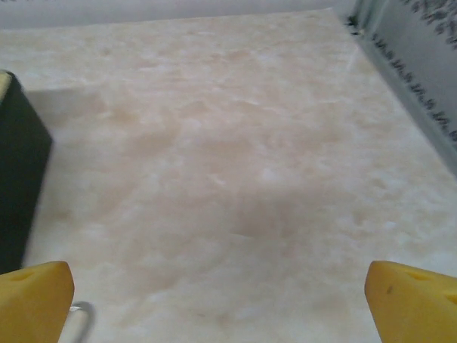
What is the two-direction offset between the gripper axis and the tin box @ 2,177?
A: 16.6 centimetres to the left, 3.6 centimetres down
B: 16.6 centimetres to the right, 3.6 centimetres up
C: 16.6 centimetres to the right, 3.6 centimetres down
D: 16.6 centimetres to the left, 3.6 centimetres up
A: 16.6 centimetres to the left, 3.6 centimetres down
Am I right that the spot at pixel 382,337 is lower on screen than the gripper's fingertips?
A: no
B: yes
B: yes
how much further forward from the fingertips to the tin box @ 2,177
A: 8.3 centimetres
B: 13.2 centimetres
B: 13.2 centimetres
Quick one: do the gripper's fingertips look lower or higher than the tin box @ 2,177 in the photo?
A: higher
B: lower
B: lower
